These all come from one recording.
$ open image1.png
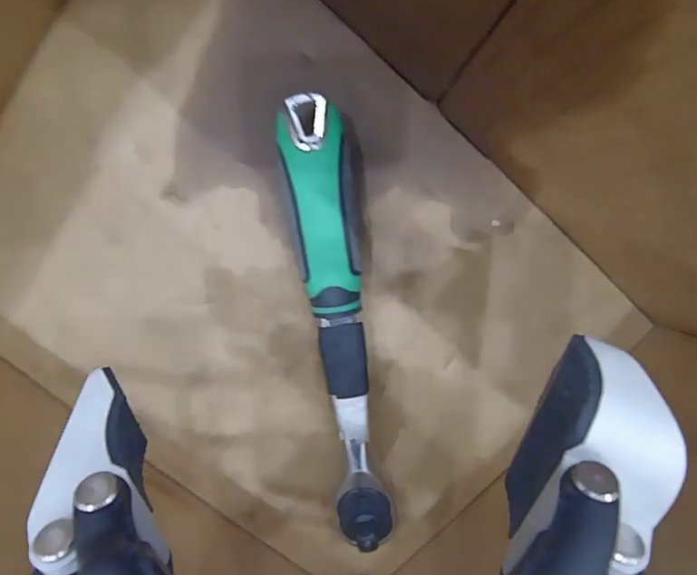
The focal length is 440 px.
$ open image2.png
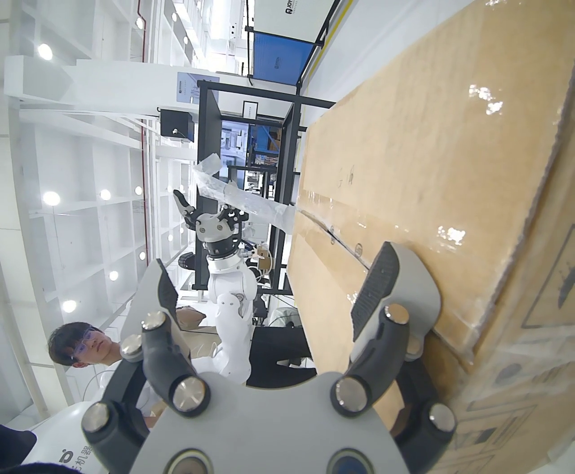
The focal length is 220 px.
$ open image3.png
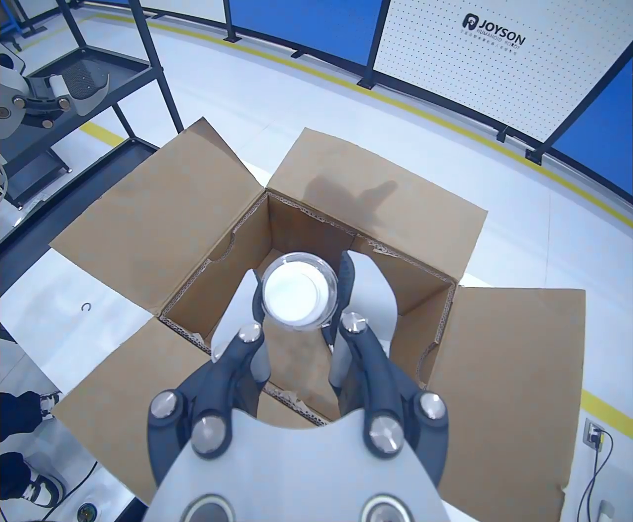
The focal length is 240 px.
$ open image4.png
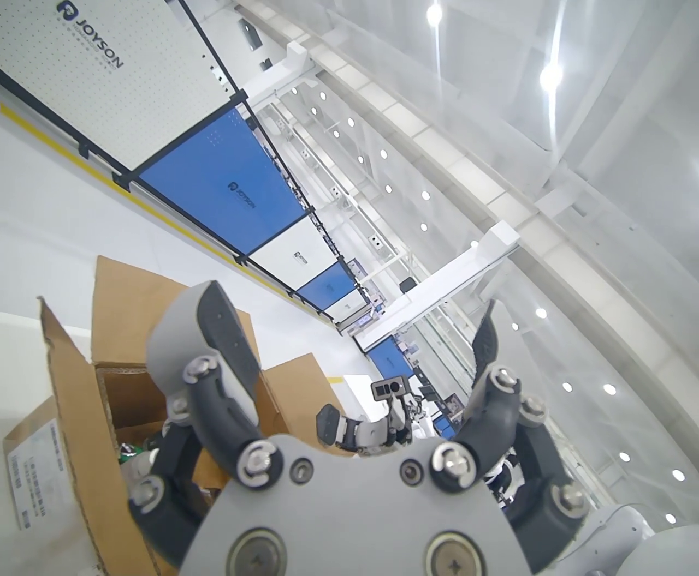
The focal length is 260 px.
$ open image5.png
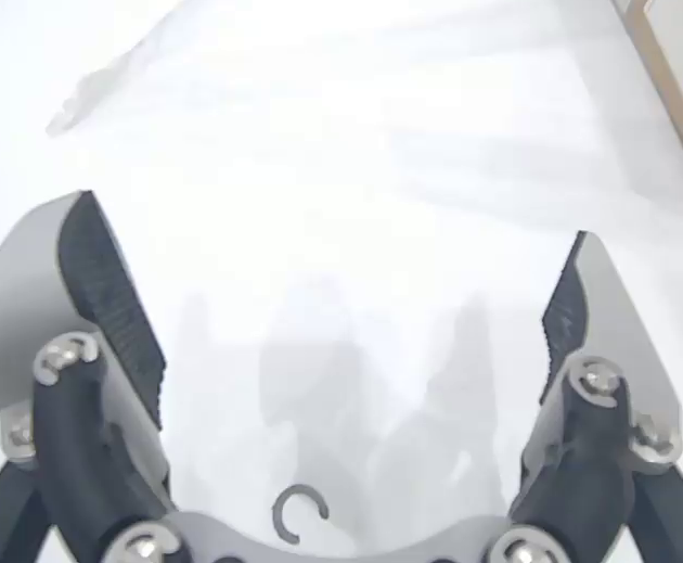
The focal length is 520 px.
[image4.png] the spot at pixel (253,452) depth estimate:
5.7 centimeters
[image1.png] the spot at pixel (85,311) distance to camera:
20.8 centimeters
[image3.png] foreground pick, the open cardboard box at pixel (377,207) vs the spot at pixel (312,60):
the open cardboard box at pixel (377,207)
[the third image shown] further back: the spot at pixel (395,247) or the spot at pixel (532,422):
the spot at pixel (395,247)
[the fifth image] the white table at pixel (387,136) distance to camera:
23.1 centimeters
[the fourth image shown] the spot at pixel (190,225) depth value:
248.3 centimeters
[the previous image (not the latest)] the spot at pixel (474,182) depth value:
509.8 centimeters
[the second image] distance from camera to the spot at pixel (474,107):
7.2 centimeters
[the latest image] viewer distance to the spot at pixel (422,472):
18.5 centimeters
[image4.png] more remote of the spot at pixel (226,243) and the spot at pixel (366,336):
the spot at pixel (366,336)
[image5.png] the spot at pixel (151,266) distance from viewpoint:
22.4 centimeters
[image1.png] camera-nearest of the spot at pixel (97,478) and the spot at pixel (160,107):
the spot at pixel (97,478)
